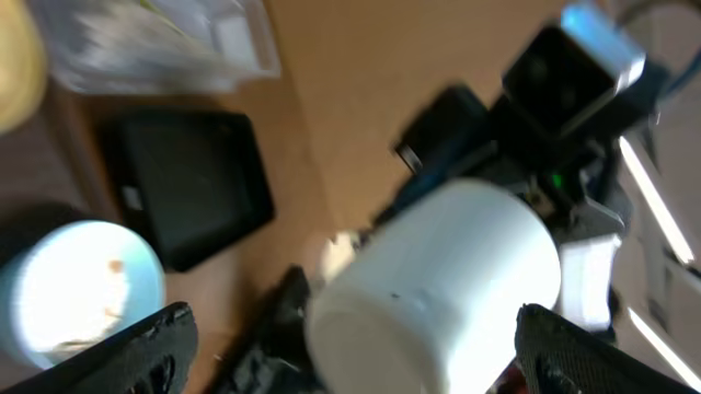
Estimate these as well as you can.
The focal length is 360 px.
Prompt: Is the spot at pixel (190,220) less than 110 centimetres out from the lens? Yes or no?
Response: yes

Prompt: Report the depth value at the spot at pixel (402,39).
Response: approximately 83.2 centimetres

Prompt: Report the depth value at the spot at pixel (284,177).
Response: approximately 76.6 centimetres

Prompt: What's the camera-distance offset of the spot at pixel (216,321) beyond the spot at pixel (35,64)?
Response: approximately 17.3 centimetres

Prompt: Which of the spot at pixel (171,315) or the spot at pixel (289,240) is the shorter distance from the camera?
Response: the spot at pixel (171,315)

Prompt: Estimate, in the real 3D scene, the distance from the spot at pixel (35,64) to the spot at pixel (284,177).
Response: approximately 48.8 centimetres

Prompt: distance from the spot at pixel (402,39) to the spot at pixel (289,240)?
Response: approximately 52.9 centimetres

